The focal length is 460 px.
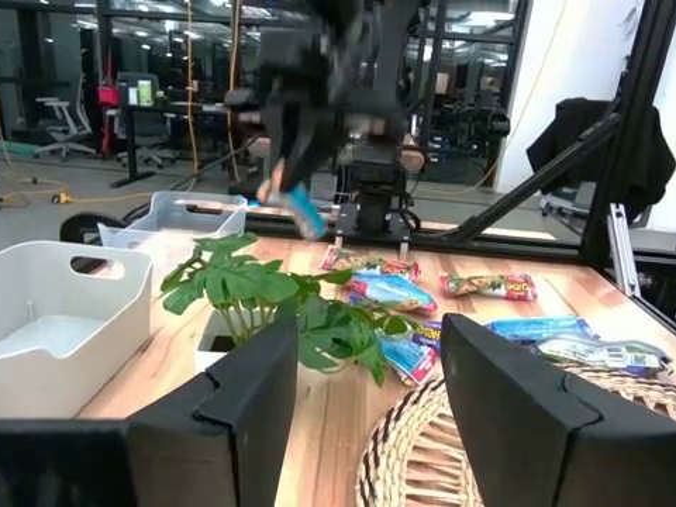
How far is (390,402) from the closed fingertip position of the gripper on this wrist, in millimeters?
289

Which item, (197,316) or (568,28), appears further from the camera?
(568,28)

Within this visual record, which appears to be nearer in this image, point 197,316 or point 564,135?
point 197,316

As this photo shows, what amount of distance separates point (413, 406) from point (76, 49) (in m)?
4.719

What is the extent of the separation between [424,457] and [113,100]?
4135 mm

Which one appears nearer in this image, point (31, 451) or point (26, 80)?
point (31, 451)

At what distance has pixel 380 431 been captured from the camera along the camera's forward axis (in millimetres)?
321

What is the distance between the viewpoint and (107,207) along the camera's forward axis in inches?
130.42

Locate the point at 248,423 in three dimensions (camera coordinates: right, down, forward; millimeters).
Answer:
(-13, 24, 65)

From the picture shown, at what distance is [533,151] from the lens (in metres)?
3.186

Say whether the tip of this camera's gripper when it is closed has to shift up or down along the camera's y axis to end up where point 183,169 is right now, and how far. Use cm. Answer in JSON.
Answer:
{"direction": "up", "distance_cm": 75.8}

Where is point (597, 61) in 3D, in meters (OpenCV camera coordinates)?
(2.273, -1.684, 4.004)

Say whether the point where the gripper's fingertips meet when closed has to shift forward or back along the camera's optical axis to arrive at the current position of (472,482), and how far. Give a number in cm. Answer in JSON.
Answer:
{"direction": "forward", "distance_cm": 17.5}

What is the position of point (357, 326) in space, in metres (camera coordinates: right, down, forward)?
(0.012, 0.049, 0.307)

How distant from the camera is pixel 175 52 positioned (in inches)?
157.99

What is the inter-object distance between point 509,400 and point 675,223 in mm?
4239

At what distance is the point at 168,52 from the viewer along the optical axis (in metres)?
4.008

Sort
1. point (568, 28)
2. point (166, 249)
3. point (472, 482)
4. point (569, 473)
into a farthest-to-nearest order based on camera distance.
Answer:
point (568, 28)
point (166, 249)
point (472, 482)
point (569, 473)

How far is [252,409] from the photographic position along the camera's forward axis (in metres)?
0.066

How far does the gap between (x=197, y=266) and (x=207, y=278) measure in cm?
3.2

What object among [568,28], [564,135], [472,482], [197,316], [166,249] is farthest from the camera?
[568,28]

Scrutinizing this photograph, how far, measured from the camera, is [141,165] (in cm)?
401.4

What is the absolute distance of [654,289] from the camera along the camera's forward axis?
76.6 cm

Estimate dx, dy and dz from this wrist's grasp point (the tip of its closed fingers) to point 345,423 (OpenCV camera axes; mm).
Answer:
(-3, 111, 240)

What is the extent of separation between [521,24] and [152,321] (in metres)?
4.393

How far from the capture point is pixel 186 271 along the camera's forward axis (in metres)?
0.319

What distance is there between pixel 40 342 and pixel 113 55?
4341mm
